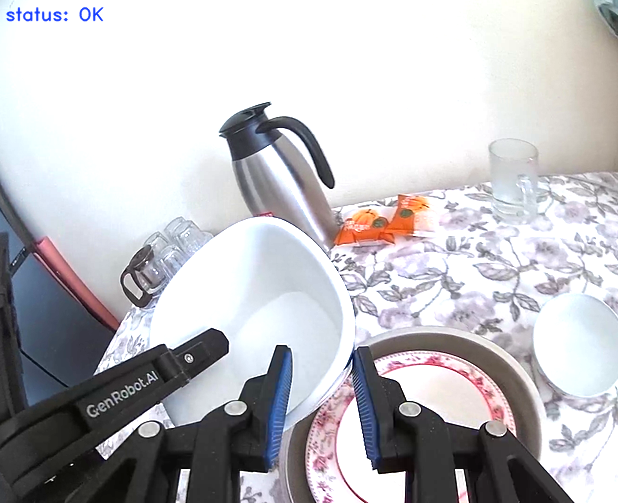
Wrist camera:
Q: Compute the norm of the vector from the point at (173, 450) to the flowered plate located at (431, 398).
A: 23.4 cm.
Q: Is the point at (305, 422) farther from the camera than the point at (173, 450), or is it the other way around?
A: The point at (305, 422).
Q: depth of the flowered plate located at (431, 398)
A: 22.1 cm.
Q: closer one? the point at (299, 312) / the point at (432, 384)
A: The point at (299, 312).
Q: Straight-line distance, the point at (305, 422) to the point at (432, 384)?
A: 12.3 cm.
